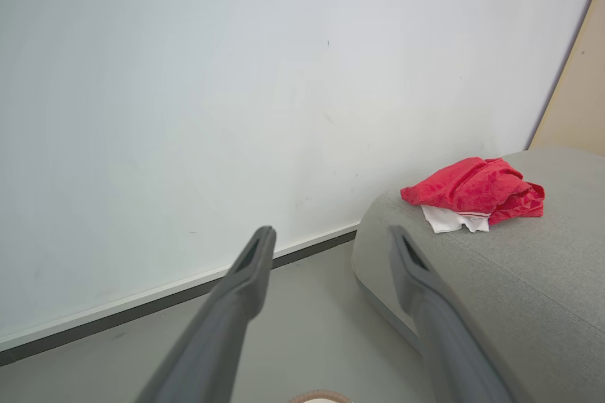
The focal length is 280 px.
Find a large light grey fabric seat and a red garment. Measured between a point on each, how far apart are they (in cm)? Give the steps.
Large light grey fabric seat: pixel (564, 280), depth ≈ 38.8 cm
Red garment: pixel (479, 186), depth ≈ 46.4 cm
Offset across the image ≈ 16.8 cm
Depth offset = 46.4 - 38.8 = 7.6 cm
Straight-line distance = √(offset across the image² + depth offset²) = √(16.8² + 7.6²) = 18.4 cm
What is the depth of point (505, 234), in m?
0.465
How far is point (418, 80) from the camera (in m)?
0.802
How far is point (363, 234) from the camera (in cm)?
64.2
